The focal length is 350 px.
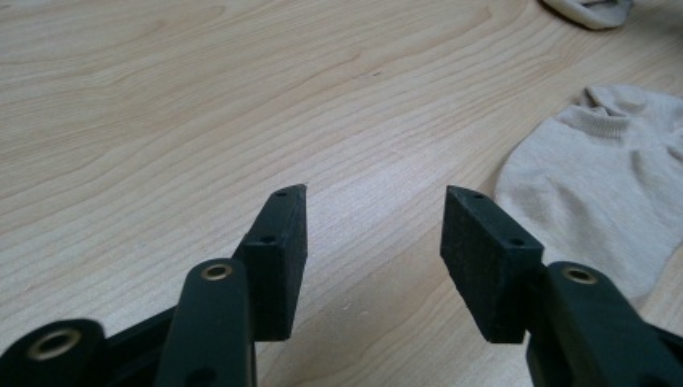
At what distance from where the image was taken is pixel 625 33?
0.280m

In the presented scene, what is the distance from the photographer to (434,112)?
20.6cm

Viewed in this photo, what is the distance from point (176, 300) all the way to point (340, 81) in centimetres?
15.0

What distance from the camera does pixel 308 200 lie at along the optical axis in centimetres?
16.4

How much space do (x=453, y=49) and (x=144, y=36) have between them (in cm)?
20.6

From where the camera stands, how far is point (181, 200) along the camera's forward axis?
0.158 meters

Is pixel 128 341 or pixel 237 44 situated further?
pixel 237 44

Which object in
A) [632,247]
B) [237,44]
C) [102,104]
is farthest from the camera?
[237,44]

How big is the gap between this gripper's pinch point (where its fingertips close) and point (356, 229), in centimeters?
4.5

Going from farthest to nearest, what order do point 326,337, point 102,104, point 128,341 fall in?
point 102,104, point 326,337, point 128,341

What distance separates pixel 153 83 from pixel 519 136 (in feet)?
0.697

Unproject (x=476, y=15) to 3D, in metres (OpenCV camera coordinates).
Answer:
(0.106, -0.141, 0.274)

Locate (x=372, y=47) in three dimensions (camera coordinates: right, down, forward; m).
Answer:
(0.021, -0.099, 0.237)

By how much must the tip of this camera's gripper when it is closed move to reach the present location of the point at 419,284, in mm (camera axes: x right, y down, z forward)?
(23, 30, 32)

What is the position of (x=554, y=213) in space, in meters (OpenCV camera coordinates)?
(0.105, 0.010, 0.171)

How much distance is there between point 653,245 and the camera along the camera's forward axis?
16.1 cm

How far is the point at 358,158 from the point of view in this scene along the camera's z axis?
181 mm

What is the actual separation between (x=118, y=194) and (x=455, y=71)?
0.207m

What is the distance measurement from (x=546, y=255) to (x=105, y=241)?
19.3 cm

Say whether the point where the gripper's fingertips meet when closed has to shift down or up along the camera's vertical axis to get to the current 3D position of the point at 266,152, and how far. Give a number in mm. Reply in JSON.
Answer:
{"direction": "up", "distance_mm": 29}

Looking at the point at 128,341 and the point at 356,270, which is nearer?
the point at 128,341

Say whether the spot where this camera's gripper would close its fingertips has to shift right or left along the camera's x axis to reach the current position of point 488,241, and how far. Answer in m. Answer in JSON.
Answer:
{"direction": "right", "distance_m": 0.023}

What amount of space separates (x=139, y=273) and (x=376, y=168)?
11.5 cm

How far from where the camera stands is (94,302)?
5.14 inches

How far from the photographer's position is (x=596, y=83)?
0.238m

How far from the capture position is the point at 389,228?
0.525 ft

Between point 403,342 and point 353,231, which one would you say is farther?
point 353,231
